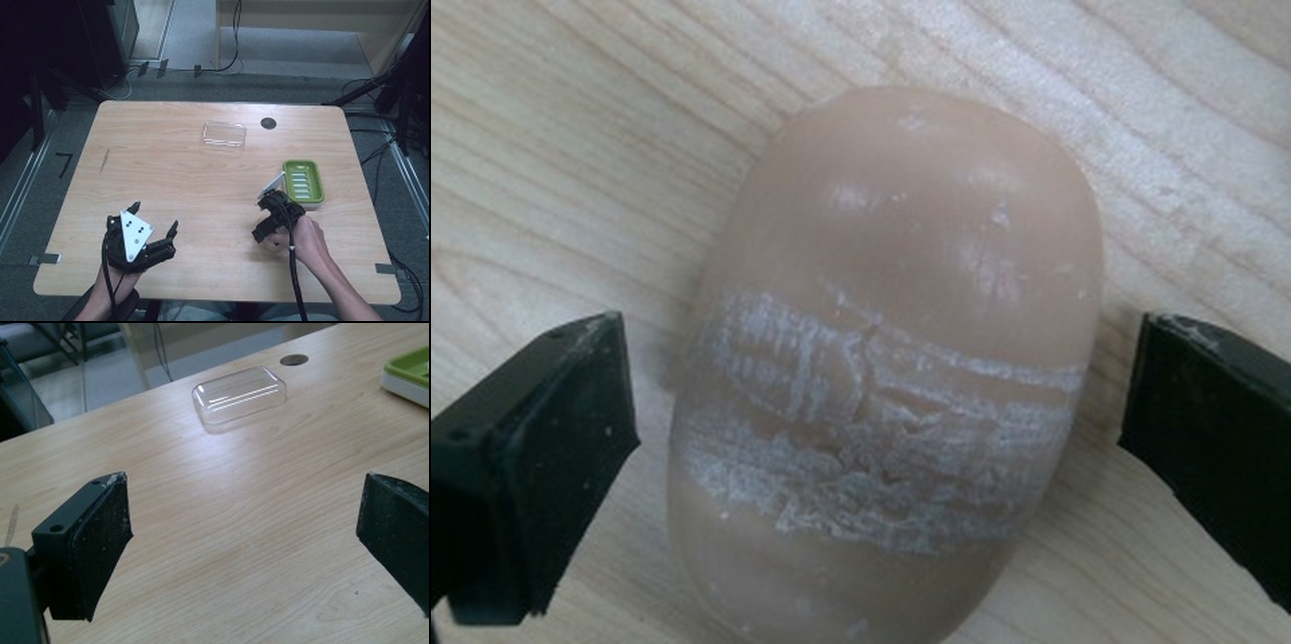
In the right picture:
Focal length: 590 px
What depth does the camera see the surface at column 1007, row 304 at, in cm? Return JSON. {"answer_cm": 6.9}
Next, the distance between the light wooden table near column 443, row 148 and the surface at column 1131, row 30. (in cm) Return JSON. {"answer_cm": 11.3}
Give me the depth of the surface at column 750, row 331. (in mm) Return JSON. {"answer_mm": 71}
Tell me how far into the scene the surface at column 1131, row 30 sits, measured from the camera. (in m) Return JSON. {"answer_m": 0.086}
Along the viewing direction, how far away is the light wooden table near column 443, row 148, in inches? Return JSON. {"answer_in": 3.8}
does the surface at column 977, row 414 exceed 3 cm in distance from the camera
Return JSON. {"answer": true}
